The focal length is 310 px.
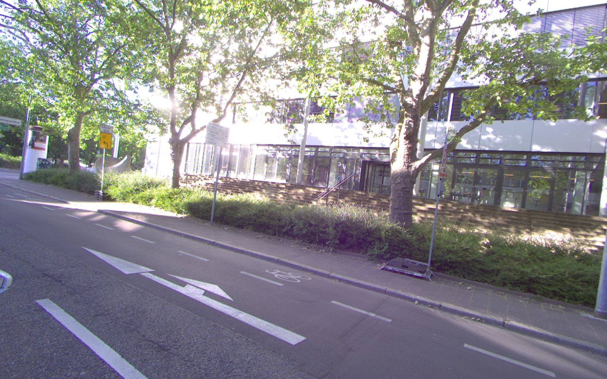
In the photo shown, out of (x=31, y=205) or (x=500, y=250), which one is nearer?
(x=500, y=250)

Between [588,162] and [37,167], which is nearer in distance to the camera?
[588,162]

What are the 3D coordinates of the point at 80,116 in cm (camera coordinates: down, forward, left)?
(-482, 1910, 1376)

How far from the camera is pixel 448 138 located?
688cm

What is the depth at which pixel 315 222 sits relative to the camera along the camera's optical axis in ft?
31.3

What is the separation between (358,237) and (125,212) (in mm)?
9294

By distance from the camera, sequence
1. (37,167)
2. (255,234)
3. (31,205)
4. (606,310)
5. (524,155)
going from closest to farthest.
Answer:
(606,310) → (255,234) → (31,205) → (524,155) → (37,167)

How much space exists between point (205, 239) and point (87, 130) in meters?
17.5

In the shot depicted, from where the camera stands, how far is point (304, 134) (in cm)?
2041

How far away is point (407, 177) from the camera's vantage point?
8562 millimetres

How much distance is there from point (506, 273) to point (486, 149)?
1376 centimetres

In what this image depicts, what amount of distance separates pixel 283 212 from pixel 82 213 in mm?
7331

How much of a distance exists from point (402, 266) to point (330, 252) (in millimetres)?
2185

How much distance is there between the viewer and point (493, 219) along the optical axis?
43.7ft

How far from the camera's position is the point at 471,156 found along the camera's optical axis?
2307cm

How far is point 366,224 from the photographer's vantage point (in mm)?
8646

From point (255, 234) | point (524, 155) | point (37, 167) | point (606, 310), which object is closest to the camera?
point (606, 310)

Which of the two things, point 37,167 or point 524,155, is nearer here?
point 524,155

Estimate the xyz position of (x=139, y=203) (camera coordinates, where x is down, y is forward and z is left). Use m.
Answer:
(0.26, 14.13, 7.50)

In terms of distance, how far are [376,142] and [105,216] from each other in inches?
660

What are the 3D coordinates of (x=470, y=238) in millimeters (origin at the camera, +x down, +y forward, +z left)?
(1055, 8480, -4510)

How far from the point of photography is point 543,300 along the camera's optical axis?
6346 mm

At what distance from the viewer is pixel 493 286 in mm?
6882
